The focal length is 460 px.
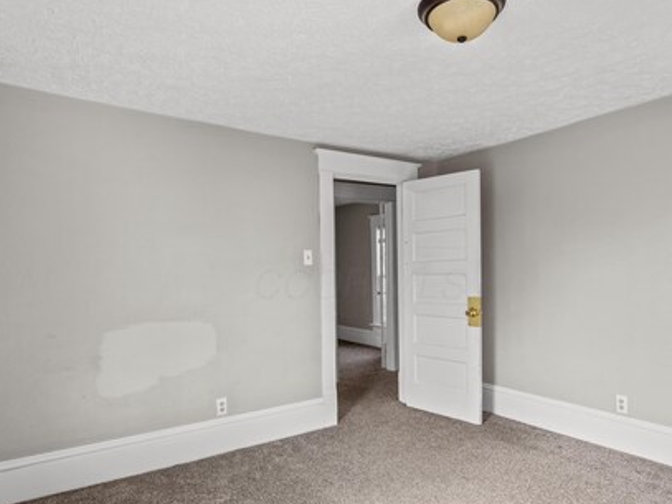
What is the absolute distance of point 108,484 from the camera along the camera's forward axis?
110 inches

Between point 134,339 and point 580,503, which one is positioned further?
point 134,339

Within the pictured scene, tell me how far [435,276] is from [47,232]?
287cm

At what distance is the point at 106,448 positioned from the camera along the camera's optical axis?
287 centimetres

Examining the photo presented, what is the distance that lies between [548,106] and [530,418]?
239 cm

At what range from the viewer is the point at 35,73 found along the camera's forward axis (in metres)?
2.59

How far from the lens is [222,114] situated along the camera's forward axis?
3197 millimetres

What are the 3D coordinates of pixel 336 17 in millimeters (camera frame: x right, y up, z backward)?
(6, 958, -1971)

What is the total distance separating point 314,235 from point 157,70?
1705 mm

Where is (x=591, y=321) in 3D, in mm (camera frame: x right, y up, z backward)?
(1886, -514, -3259)

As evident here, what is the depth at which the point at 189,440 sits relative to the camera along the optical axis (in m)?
3.13

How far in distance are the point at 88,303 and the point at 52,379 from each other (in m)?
0.48

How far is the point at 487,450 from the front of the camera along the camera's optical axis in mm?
3100

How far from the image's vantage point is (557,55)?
7.52 feet

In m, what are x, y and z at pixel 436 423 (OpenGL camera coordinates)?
(0.85, -1.44, -3.71)

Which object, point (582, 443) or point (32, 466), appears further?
point (582, 443)

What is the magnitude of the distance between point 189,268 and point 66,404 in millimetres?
1096

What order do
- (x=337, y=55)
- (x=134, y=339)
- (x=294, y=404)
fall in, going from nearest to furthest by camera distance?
(x=337, y=55)
(x=134, y=339)
(x=294, y=404)

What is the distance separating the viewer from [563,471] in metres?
2.72

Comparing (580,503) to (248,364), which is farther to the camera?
(248,364)

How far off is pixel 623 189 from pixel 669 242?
47 cm

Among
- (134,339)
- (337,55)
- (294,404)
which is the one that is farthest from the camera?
(294,404)

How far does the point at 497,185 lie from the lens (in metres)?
3.97
